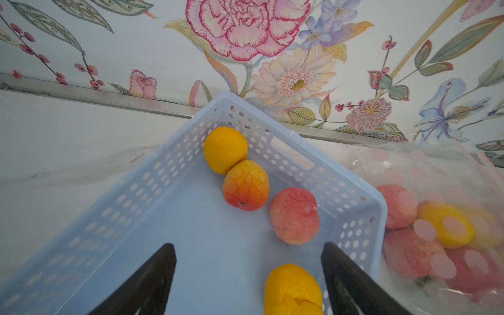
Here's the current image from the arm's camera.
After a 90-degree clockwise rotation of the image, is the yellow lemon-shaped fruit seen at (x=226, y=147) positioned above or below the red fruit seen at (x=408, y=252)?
Above.

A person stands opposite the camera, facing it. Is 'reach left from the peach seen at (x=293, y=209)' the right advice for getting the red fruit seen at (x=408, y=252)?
Yes.

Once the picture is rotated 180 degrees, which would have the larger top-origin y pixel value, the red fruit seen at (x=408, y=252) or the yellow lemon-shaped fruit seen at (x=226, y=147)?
The yellow lemon-shaped fruit.

